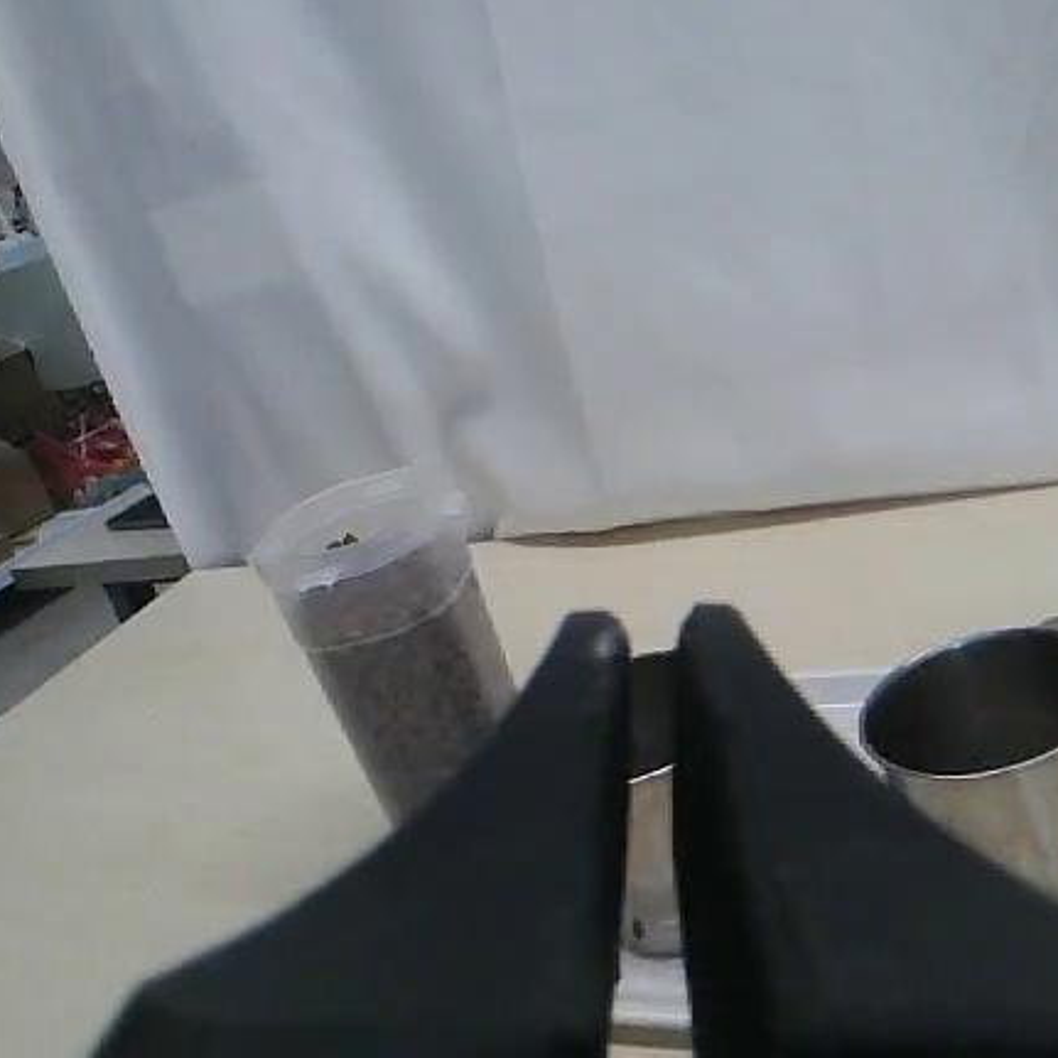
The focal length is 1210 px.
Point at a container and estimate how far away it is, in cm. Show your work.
Pixel: (364, 565)
Edges: (320, 678), (480, 593)
Size in the image = sqrt((480 - 320)^2 + (678 - 593)^2) = 181 px
True size ≈ 7.0 cm
Distance from the camera = focal length * true size / size in the image = 1210 * 7.0 / 181 = 46.8 cm
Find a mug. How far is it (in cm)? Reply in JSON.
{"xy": [997, 727], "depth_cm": 42.7}
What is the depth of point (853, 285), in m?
0.686
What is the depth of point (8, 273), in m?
2.984
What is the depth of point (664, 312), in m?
0.732
